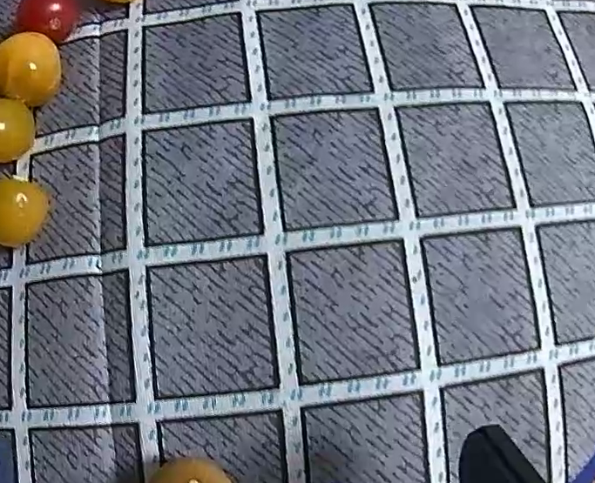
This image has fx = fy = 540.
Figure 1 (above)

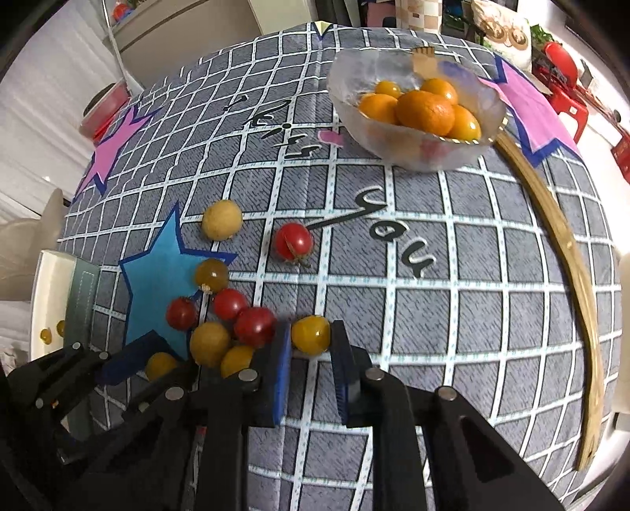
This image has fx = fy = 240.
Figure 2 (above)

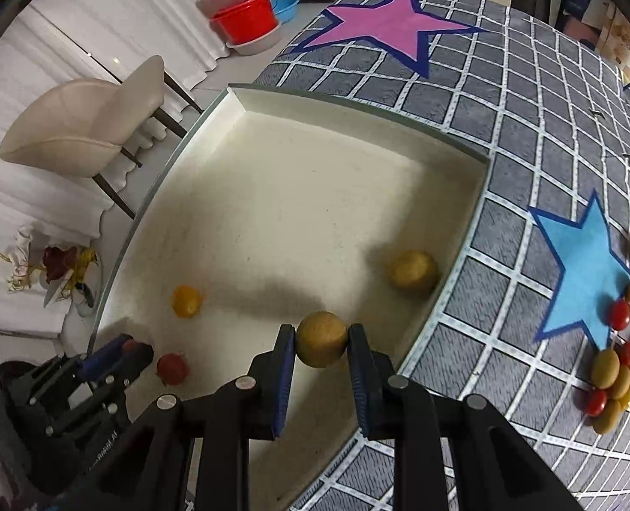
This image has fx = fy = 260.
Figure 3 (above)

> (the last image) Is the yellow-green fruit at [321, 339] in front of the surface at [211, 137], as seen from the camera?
Yes.
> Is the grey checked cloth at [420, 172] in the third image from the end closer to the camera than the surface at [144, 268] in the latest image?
Yes.
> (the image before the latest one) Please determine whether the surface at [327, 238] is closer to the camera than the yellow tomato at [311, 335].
No.
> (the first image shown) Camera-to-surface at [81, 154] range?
15.7 cm.
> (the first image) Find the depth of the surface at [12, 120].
14.4 cm.
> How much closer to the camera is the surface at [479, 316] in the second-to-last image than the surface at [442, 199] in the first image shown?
4.3 cm.
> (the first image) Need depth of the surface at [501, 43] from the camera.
17.5 cm.
